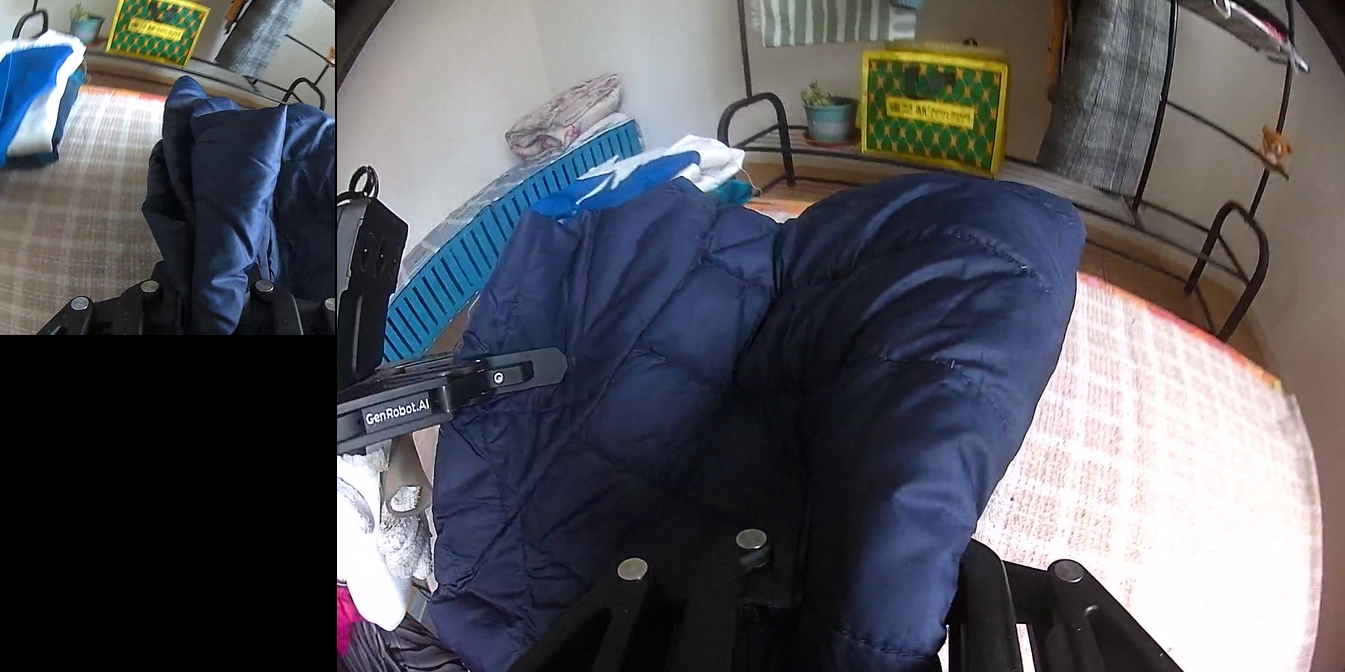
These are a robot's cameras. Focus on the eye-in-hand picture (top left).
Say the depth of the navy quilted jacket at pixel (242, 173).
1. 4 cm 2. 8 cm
2. 8 cm
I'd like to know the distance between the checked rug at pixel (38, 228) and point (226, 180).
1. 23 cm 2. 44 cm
1. 23 cm
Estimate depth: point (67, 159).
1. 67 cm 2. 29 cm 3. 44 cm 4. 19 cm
2. 29 cm
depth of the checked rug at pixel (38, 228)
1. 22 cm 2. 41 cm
1. 22 cm
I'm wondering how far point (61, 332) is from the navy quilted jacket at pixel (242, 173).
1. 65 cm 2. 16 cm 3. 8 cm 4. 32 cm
3. 8 cm
